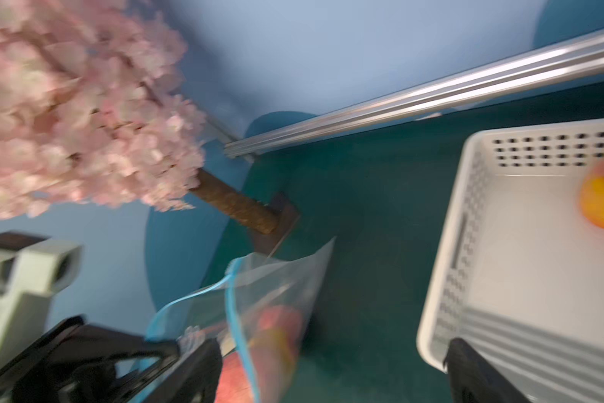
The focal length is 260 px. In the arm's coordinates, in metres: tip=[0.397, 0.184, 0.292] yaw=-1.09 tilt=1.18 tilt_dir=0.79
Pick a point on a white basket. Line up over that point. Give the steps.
White basket: pixel (567, 298)
Going straight down, the gripper lands at: (482, 391)
Error right in the picture ≈ 0.105 m
Error up in the picture ≈ 0.073 m
Picture right, in the arm's axes = (cos(yaw), sin(yaw)) = (cos(-1.09), sin(-1.09)) = (0.462, -0.887)
Picture up, in the arm's axes = (-sin(yaw), cos(yaw)) = (0.887, 0.462)
Move = error right × picture right + error up × picture up = 0.105 × (0.462, -0.887) + 0.073 × (0.887, 0.462) = (0.113, -0.059) m
Target = tip + move = (0.397, 0.184) + (0.113, -0.059) = (0.510, 0.125) m
Length of the move = √(0.113² + (-0.059)²) = 0.127 m
Lined up already (within 0.02 m)? 0.127 ≥ 0.02, so no
